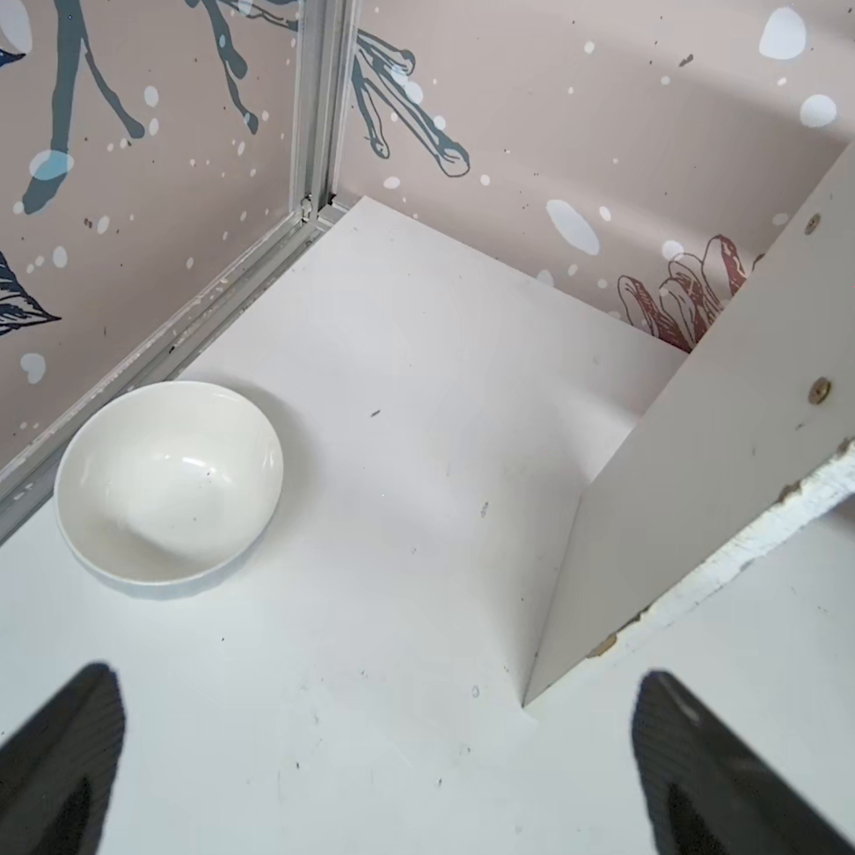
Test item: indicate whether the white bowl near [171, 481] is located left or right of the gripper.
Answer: Left.
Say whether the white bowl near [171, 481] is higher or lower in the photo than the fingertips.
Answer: Higher.
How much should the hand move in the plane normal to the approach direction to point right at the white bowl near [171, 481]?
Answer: Left: 13.2 cm, down: 14.3 cm.
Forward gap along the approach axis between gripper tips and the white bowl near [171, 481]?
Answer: 23.3 cm.
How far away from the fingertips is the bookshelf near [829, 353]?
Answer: 16.4 cm.
